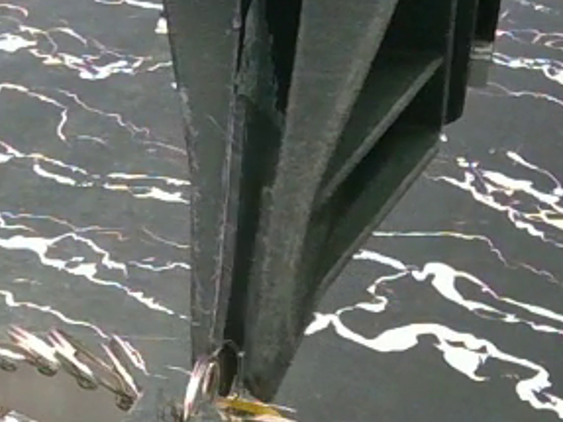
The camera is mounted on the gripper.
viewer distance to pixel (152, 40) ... 552 mm
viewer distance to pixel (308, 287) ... 160 mm
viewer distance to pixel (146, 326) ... 347 mm
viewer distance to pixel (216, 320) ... 154 mm
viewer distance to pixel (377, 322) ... 359 mm
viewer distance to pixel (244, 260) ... 156 mm
